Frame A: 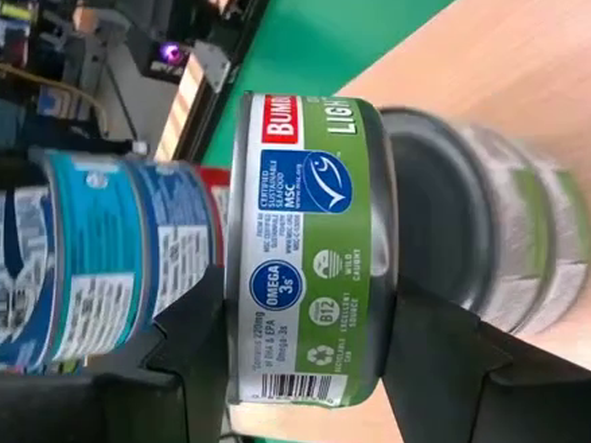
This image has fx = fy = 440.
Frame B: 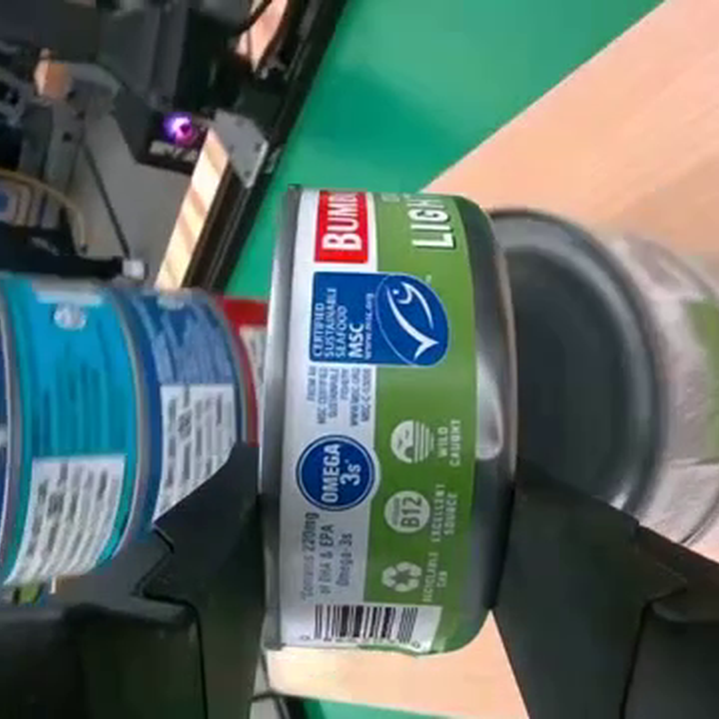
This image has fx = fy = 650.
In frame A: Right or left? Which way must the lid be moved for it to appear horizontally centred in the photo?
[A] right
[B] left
[B]
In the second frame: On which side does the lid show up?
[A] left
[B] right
[B]
